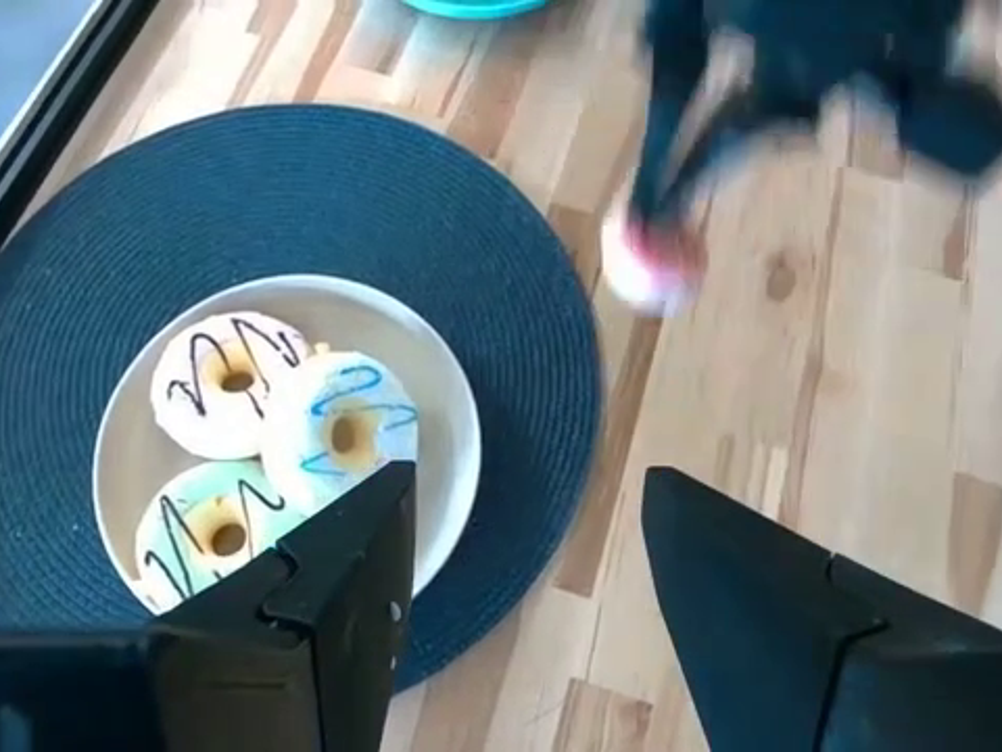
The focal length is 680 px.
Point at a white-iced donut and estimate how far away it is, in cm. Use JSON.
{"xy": [341, 410], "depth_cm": 34.0}
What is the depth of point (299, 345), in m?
0.368
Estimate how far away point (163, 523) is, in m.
0.328
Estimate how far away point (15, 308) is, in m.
0.408
